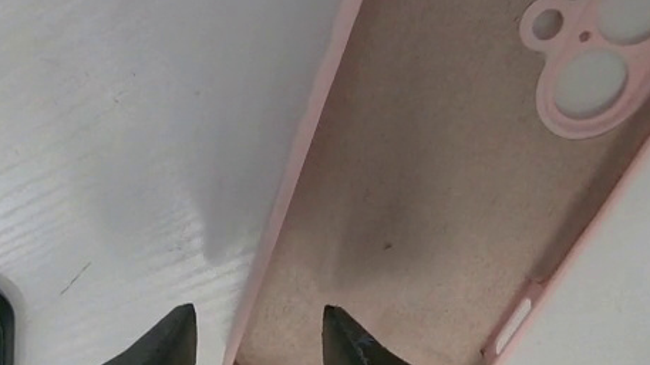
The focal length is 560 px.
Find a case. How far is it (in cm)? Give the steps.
Pixel: (441, 198)
Edges: (309, 103), (601, 204)
Size in pixels = sqrt((601 - 309)^2 + (204 - 103)^2) = 309 px
Real size: about 7.9 cm
Distance from the camera = focal length * real size / size in pixels = 560 * 7.9 / 309 = 14.3 cm
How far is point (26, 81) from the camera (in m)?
0.142
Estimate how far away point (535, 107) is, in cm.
13.1
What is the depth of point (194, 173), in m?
0.151
